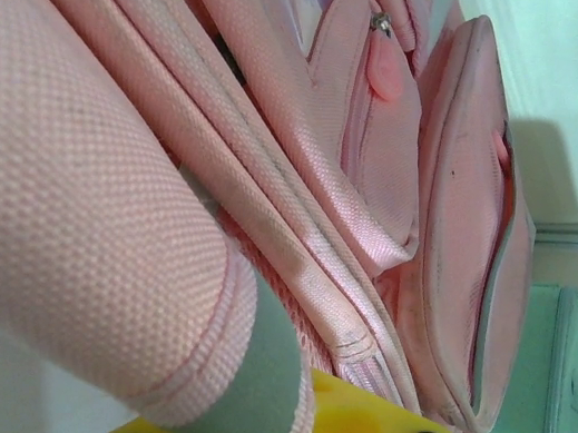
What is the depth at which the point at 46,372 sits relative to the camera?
163 mm

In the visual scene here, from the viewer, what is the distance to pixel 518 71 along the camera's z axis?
1.839 feet

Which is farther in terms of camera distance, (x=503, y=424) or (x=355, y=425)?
(x=503, y=424)

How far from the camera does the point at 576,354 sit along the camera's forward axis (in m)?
0.569

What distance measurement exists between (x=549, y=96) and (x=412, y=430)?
630 millimetres

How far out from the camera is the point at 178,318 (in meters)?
0.049

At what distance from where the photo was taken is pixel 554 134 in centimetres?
62.9

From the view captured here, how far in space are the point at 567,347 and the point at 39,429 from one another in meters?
0.548

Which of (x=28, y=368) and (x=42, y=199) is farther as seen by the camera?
(x=28, y=368)

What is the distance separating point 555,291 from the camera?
1.781ft

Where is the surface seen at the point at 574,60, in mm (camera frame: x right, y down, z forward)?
(332, -181, 523)

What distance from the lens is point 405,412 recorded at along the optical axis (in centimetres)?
7.0

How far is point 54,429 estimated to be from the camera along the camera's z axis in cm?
16.5

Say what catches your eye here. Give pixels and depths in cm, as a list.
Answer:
- grey-tipped padded strap [136,293]: 4.6 cm

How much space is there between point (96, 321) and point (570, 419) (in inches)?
26.80

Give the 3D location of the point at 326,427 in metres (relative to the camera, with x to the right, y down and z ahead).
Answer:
(0.006, 0.035, 0.071)

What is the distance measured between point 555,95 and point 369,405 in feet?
2.051

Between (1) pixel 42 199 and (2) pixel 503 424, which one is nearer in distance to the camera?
(1) pixel 42 199
